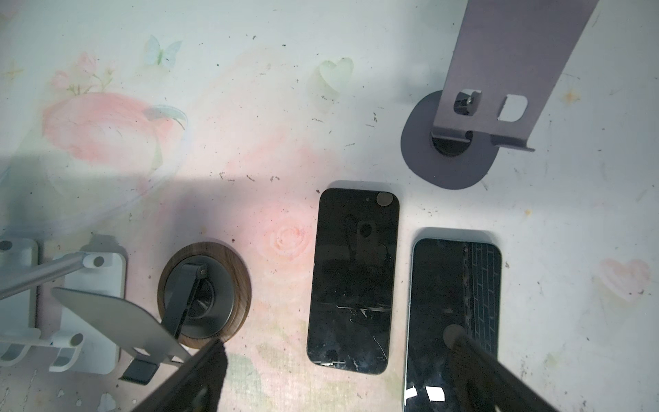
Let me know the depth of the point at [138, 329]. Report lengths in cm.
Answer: 15 centimeters
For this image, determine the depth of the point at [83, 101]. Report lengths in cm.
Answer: 26 centimeters
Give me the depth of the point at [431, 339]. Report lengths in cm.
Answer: 20 centimeters
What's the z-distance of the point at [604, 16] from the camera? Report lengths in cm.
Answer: 21 centimeters
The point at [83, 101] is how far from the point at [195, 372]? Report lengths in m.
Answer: 0.35 meters
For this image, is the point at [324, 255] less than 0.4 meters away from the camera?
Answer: yes
